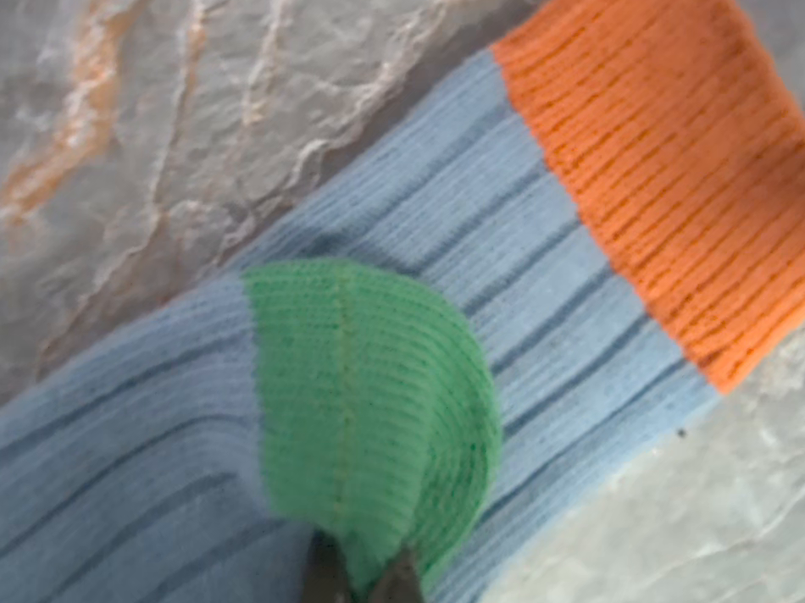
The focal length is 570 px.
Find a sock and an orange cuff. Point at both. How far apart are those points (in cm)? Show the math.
Sock: pixel (613, 219), depth ~ 10.0 cm
Orange cuff: pixel (732, 227), depth ~ 10.2 cm
Offset across the image ~ 2.3 cm
Depth offset = 10.2 - 10.0 = 0.2 cm
Distance = sqrt(offset across the image**2 + depth offset**2) = sqrt(2.3**2 + 0.2**2) = 2.3 cm
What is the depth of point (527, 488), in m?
0.103
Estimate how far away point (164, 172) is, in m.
0.092
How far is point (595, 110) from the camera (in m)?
0.098
